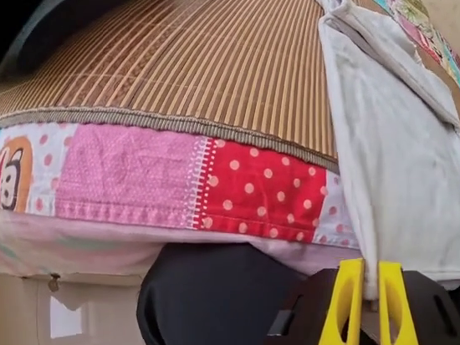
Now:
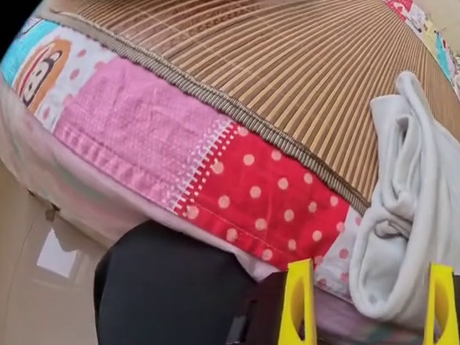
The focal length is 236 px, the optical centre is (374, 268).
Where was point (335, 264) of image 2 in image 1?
[329, 221]
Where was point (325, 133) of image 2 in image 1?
[286, 115]
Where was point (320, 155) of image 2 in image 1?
[289, 137]
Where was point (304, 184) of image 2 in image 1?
[284, 167]
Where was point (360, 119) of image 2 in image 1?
[311, 89]
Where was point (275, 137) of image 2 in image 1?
[248, 137]
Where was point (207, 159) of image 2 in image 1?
[202, 177]
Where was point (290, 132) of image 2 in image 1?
[258, 128]
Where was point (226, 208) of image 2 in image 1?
[231, 209]
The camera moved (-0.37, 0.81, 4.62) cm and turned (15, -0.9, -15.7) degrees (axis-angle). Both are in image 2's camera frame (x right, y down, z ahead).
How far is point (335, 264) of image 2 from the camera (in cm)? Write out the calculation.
Same point in image 1: (329, 221)
Lens distortion: small
Without the rotation = (329, 221) rotated by (-15, 0.9, 15.7) degrees = (340, 273)
Shift in y = 273 - 264 = 9 px, too small to triangulate
Estimated depth ~ 21.2 cm
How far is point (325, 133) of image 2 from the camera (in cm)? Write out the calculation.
Same point in image 1: (286, 115)
Lens distortion: too large to triangulate
Estimated depth ~ 19.6 cm
